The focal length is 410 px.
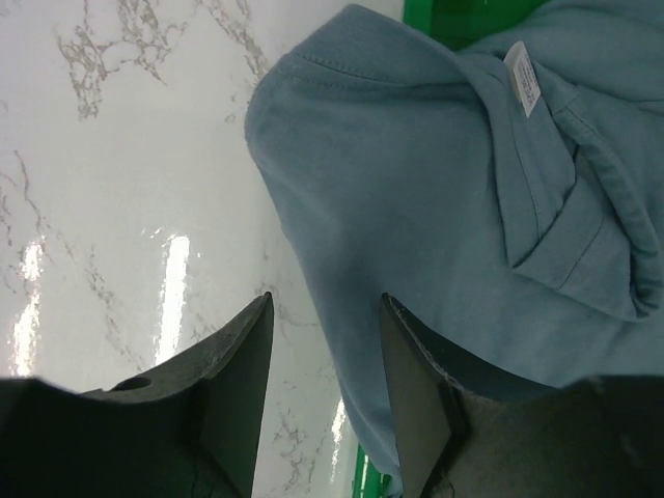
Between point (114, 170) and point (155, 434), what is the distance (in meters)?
0.229

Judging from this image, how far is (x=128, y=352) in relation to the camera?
0.254 meters

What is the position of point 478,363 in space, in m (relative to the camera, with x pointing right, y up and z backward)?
(0.032, -0.024, -0.087)

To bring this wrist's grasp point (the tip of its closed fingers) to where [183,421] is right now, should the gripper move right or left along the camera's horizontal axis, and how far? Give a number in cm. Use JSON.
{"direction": "left", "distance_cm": 2.0}

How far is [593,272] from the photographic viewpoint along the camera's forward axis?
0.669 ft

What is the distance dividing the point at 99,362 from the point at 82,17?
20.8cm

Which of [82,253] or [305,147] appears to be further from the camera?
[82,253]

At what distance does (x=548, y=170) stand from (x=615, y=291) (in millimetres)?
70

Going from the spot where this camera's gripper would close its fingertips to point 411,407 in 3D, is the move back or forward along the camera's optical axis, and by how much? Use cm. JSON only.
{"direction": "back", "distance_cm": 5.4}

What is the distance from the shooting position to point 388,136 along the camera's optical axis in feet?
0.588

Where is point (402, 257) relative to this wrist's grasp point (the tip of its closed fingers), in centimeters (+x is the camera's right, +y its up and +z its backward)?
(3.5, 1.7, -4.0)

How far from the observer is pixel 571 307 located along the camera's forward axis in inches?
8.30

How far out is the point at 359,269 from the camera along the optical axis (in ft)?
0.597

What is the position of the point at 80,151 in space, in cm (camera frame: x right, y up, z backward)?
(-15.0, 5.9, -24.1)

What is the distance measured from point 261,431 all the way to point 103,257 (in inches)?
5.76

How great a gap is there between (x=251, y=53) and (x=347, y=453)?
24.8 centimetres

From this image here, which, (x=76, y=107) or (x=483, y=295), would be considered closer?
(x=483, y=295)

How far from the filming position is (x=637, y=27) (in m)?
0.199

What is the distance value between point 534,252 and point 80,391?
291 mm

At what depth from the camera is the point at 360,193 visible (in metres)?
0.179

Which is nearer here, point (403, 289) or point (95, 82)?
point (403, 289)

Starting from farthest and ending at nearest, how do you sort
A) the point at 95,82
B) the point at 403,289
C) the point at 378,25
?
1. the point at 95,82
2. the point at 403,289
3. the point at 378,25

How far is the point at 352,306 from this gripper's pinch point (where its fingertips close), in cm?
3.4

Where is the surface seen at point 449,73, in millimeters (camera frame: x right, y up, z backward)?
(54, 80, -182)

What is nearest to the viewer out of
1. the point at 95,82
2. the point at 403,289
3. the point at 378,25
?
the point at 378,25

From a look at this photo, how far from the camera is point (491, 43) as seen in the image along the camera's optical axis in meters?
0.203

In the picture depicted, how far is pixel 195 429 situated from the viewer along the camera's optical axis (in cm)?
6.6
